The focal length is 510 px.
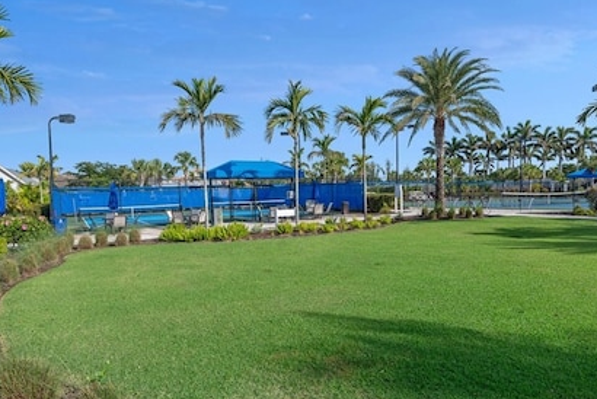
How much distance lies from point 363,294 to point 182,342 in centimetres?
313

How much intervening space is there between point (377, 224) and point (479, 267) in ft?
38.9

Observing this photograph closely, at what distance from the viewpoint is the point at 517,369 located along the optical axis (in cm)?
425

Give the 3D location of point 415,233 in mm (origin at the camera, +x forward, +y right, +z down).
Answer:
(17918, 4150, 1235)

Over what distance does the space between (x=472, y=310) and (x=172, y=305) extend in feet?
13.5

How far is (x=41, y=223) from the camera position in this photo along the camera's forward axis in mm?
17337

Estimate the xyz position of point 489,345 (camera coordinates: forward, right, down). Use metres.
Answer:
(4.91, 1.89, 1.45)

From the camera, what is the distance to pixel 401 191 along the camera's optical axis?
31.6m

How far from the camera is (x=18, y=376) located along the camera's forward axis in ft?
11.7

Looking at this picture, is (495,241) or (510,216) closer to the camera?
(495,241)

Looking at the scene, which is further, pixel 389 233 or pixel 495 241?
pixel 389 233

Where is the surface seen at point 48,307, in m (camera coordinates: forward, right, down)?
(7.30, -3.62, 1.58)

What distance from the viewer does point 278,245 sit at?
15.1 m

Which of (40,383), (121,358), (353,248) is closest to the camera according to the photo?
(40,383)

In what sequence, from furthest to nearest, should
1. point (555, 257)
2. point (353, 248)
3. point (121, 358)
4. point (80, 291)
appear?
point (353, 248) > point (555, 257) > point (80, 291) > point (121, 358)

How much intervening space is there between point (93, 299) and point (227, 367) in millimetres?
4174

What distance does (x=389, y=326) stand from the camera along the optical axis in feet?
18.8

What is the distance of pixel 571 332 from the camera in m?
5.28

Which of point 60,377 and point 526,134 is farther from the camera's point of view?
point 526,134

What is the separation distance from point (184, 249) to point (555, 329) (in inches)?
433

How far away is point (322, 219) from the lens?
26958 mm

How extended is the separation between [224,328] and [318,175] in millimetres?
61377

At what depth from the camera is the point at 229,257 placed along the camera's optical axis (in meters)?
12.6
